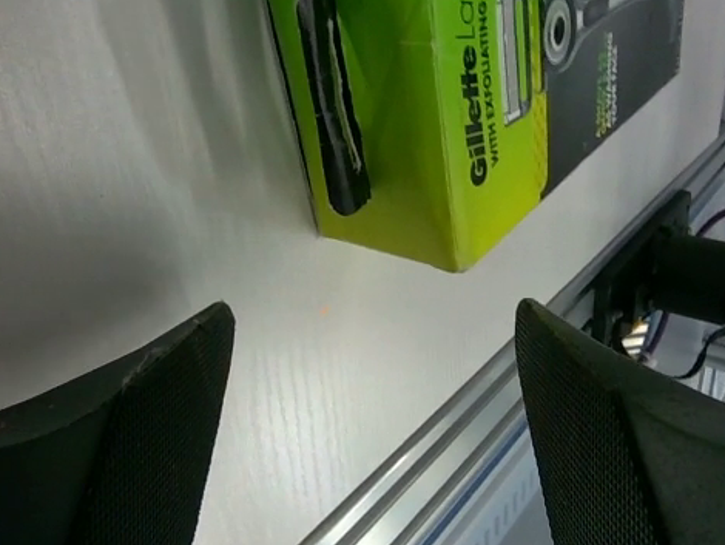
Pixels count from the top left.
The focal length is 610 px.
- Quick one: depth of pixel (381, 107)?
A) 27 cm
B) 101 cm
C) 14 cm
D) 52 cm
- C
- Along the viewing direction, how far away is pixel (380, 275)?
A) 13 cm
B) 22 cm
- B
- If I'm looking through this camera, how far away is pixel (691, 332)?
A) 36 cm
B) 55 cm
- B
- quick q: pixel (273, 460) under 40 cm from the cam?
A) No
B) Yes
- B
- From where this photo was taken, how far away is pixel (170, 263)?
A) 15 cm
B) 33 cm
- A
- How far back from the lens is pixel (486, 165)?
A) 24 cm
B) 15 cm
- B
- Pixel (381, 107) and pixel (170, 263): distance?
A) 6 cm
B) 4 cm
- A
